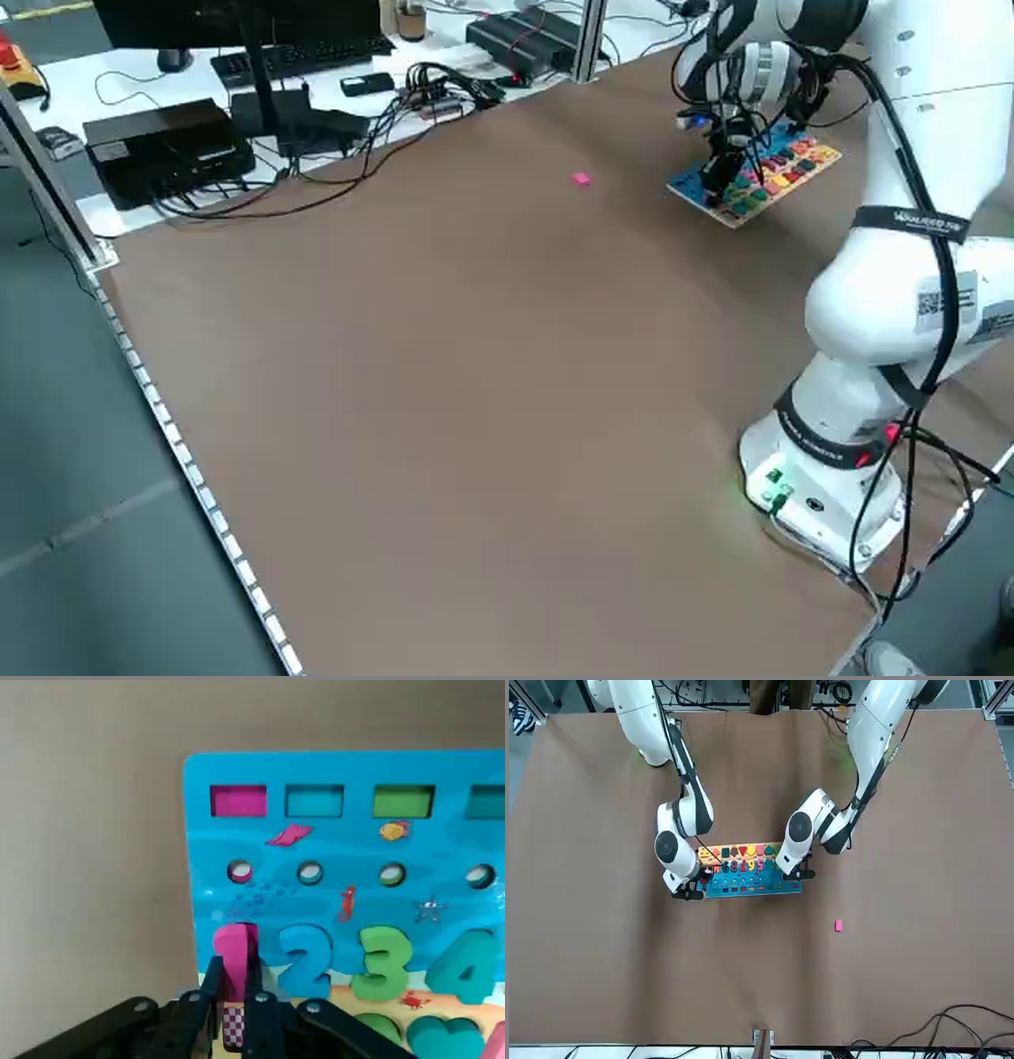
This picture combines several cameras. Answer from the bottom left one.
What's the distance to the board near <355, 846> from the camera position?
Approximately 0.136 m.
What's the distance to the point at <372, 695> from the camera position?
Approximately 0.122 m.
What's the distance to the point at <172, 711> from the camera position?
Approximately 0.130 m.
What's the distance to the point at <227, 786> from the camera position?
Approximately 0.133 m.
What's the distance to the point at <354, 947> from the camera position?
Approximately 0.151 m.
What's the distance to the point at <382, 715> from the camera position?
Approximately 0.124 m.
